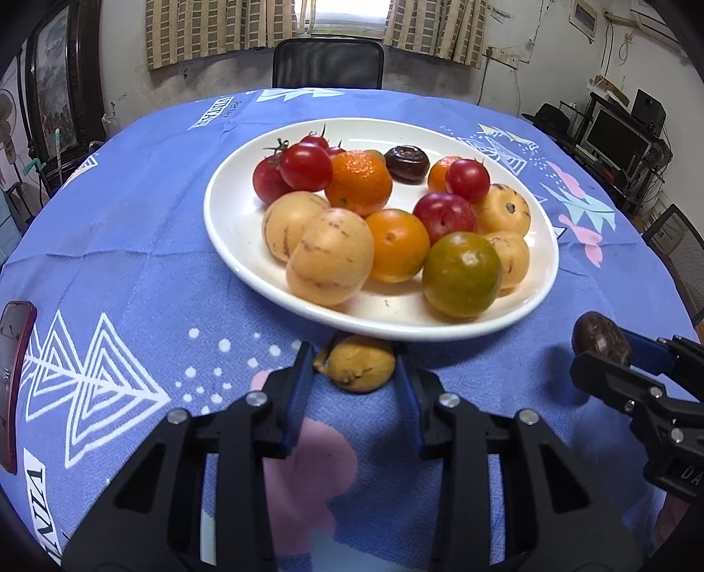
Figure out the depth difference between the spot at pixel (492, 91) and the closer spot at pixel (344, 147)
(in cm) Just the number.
79.1
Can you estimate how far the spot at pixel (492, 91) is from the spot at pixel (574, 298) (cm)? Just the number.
146.4
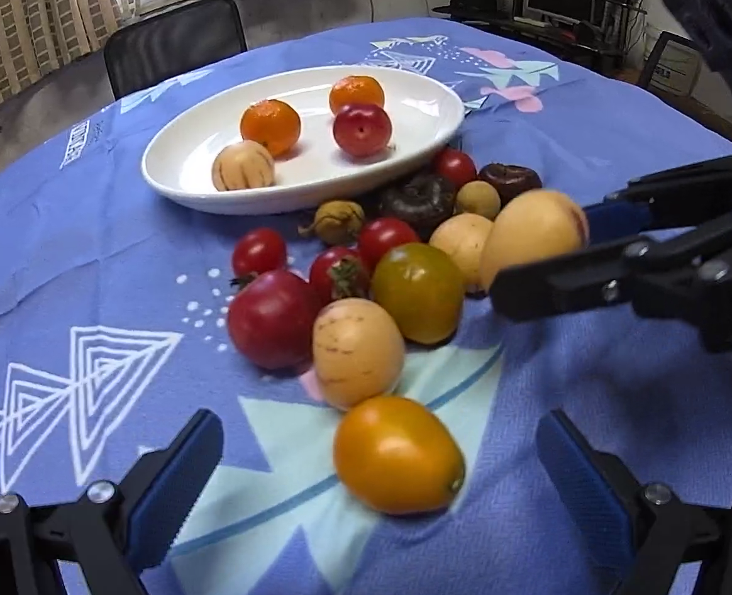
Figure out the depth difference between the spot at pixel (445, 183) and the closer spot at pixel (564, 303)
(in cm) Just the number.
11.3
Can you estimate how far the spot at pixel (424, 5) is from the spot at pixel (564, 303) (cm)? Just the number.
178.6
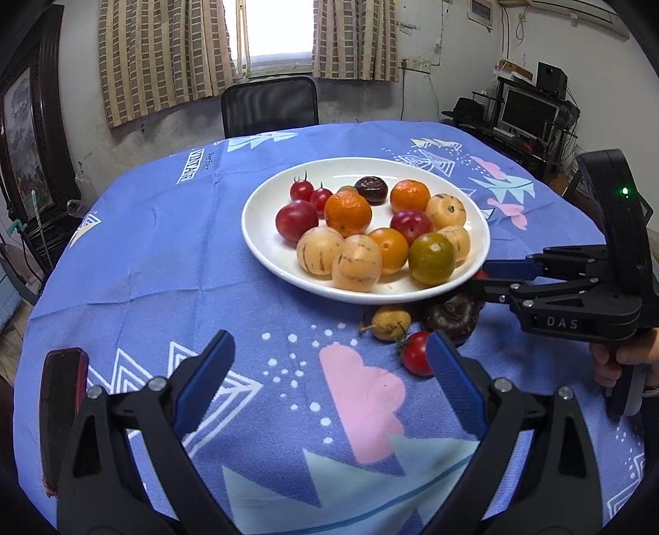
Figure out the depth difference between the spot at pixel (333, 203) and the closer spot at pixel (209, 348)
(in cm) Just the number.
13.8
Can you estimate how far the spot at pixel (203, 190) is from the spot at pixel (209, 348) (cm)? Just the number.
32.5
